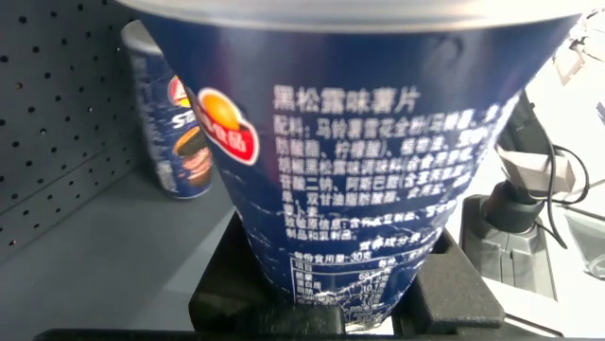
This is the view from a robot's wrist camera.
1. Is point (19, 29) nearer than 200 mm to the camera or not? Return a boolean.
False
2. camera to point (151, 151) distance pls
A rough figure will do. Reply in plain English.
About 363 mm.
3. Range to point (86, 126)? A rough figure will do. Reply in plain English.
The camera is 345 mm from point (86, 126).
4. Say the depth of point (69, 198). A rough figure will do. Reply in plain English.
Roughly 362 mm from the viewpoint.
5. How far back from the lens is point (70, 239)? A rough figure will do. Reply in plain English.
It's about 353 mm away.
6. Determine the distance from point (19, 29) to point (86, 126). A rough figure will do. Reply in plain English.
Estimated: 111 mm.
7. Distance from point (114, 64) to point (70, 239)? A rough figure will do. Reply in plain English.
201 mm or so.
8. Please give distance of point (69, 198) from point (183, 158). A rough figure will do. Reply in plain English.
It comes to 136 mm.
